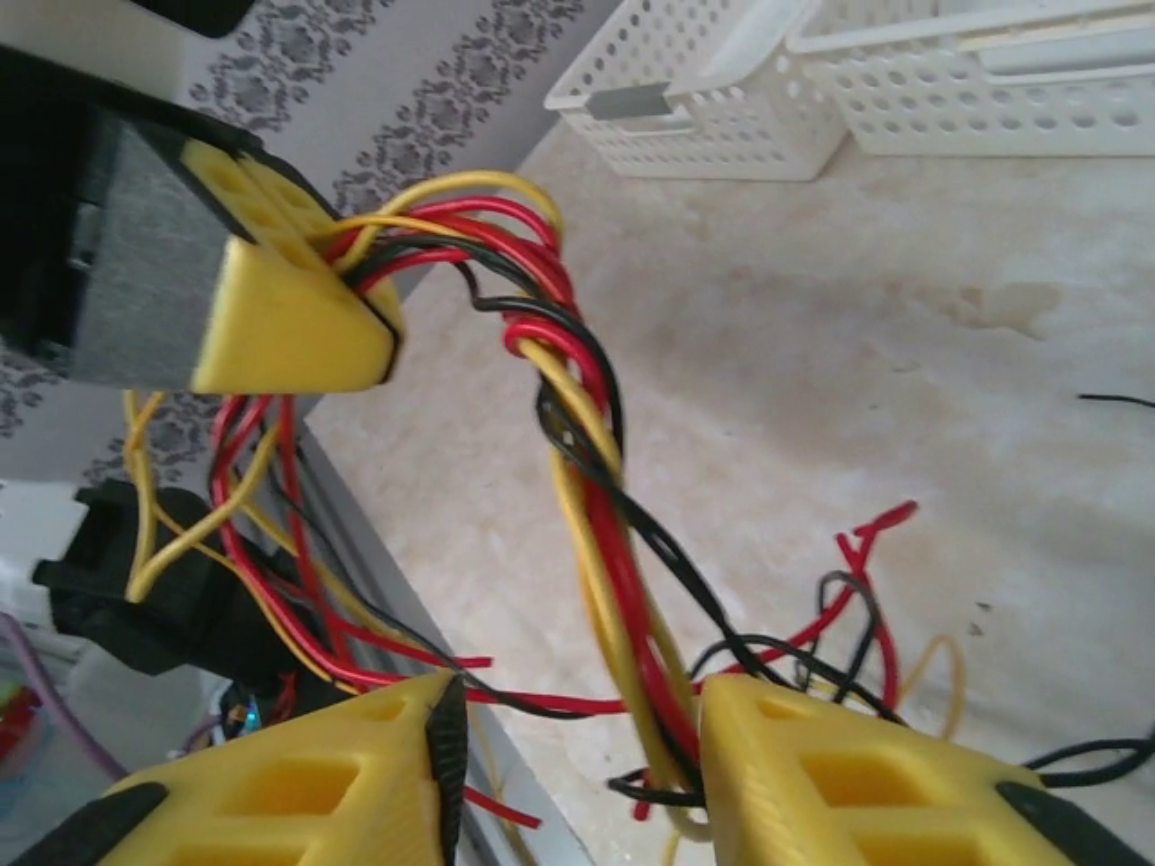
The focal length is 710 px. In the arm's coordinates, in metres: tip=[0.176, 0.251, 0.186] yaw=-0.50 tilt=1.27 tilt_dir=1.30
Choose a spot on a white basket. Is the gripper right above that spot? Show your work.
White basket: pixel (688, 89)
Going straight down, the gripper lands at: (652, 746)
Offset right in the image ≈ 0.014 m
Offset up in the image ≈ 0.362 m
Image right, in the arm's axes = (cos(yaw), sin(yaw)) = (cos(-0.50), sin(-0.50)) = (0.878, -0.479)
Image up, in the arm's axes = (-sin(yaw), cos(yaw)) = (0.479, 0.878)
Move = offset right × image right + offset up × image up = 0.014 × (0.878, -0.479) + 0.362 × (0.479, 0.878) = (0.186, 0.311) m
New position = tip + move = (0.176, 0.251) + (0.186, 0.311) = (0.362, 0.562) m
Length of the move = √(0.186² + 0.311²) = 0.362 m
Lined up (within 0.02 m)? 0.362 ≥ 0.02, so no
